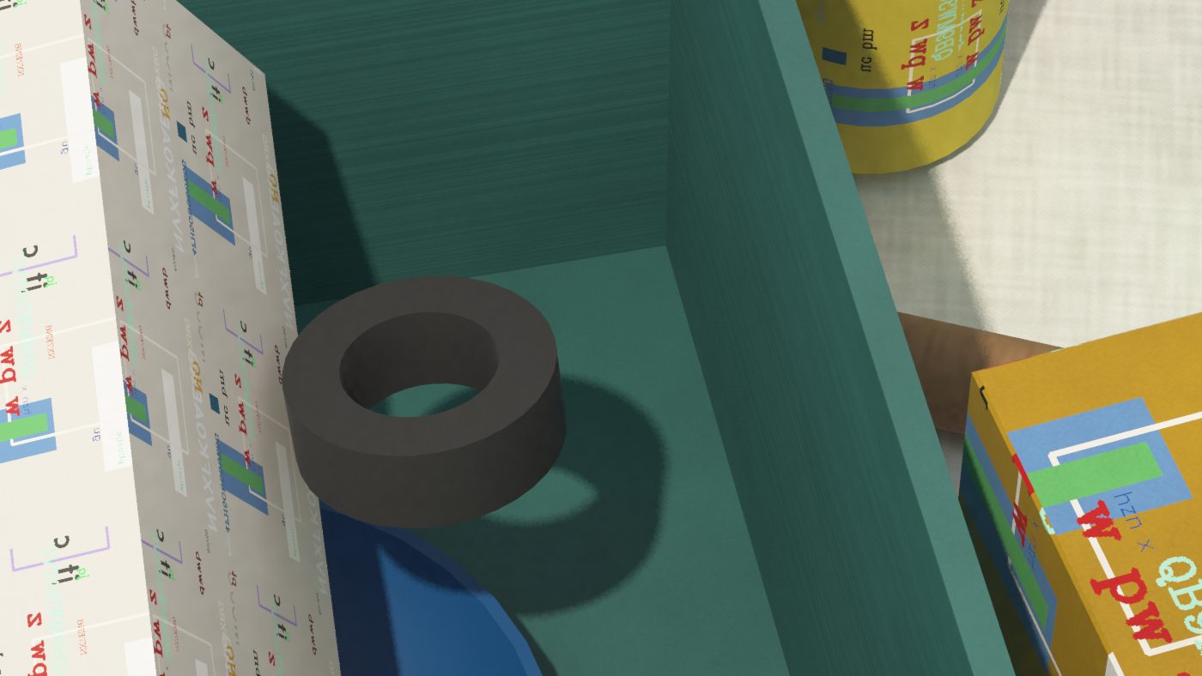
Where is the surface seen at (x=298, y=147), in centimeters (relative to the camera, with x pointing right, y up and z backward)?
(-6.9, 4.3, -103.3)

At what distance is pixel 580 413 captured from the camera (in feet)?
3.469

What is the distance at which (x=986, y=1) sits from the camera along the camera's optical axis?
1069 millimetres

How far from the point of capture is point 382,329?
2.990 feet

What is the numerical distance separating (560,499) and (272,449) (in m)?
0.154

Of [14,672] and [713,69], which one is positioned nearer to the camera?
[14,672]

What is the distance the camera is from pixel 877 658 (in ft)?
2.959

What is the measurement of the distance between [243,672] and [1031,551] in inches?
6.00

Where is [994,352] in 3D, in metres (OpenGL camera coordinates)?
(0.090, -0.003, -1.040)

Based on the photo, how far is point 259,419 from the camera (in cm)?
89.6

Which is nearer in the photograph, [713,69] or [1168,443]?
[1168,443]

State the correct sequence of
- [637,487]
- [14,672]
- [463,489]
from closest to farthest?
[14,672], [463,489], [637,487]

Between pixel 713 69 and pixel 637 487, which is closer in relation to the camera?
pixel 713 69

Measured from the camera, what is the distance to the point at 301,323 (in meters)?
1.074

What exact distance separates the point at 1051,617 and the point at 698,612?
0.542 feet

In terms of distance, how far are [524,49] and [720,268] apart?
0.067 meters

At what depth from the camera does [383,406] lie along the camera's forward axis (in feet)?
3.473

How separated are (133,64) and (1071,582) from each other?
20.5 cm

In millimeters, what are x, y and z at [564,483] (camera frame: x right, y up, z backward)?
(-8, -33, -1045)

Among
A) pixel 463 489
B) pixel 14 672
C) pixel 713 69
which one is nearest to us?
pixel 14 672

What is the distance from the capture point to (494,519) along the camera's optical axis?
3.406ft

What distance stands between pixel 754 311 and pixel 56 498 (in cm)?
20.4

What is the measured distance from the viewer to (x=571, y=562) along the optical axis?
1031mm
